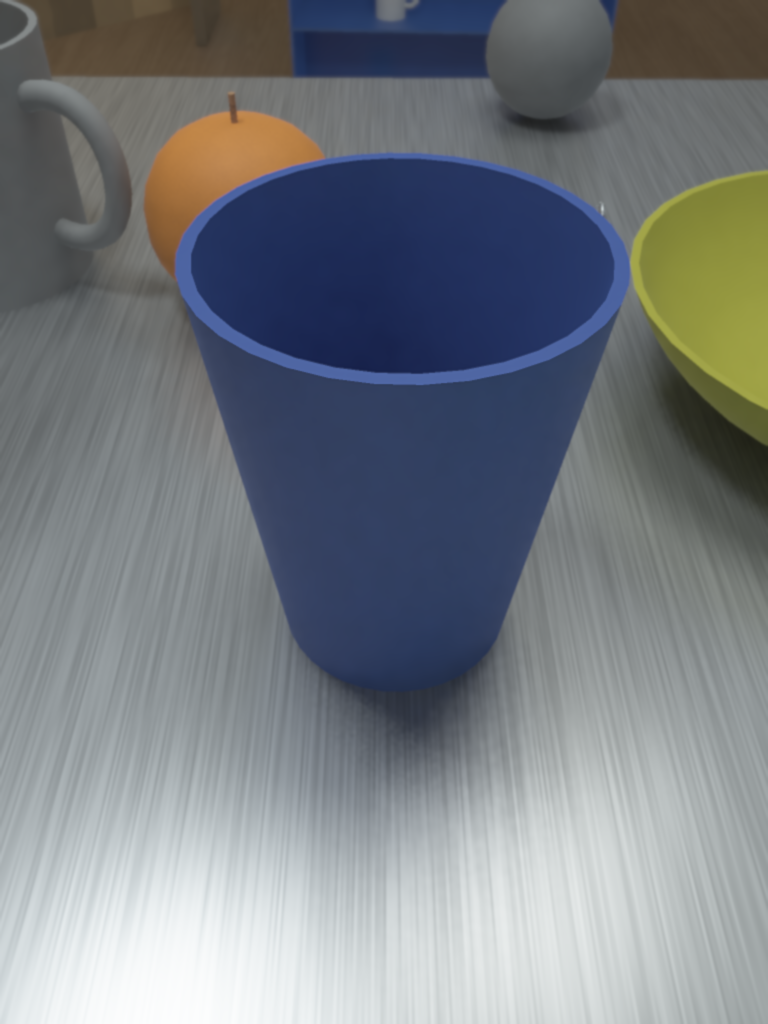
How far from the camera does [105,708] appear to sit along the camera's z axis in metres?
0.231

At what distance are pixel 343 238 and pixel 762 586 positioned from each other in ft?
0.509

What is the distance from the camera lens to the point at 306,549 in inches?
7.65

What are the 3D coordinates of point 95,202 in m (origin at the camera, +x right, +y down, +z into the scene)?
(-0.138, -0.148, 0.428)

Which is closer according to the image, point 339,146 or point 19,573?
point 19,573

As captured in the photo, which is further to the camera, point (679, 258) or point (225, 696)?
point (679, 258)

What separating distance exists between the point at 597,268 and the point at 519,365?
4.9 centimetres

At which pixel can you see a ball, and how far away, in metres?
[548,54], 0.453 metres

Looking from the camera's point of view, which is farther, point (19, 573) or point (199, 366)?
point (199, 366)

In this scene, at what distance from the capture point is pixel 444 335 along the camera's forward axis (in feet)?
0.767

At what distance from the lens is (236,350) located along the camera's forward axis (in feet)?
0.512

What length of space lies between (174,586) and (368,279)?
0.104 meters

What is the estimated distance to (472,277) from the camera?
0.727 ft

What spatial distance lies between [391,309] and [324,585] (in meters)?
0.077

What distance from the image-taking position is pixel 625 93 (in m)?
0.528

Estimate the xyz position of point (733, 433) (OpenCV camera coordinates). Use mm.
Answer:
(121, -27, 310)

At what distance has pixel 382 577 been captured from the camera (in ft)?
0.632

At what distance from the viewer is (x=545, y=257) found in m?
0.205
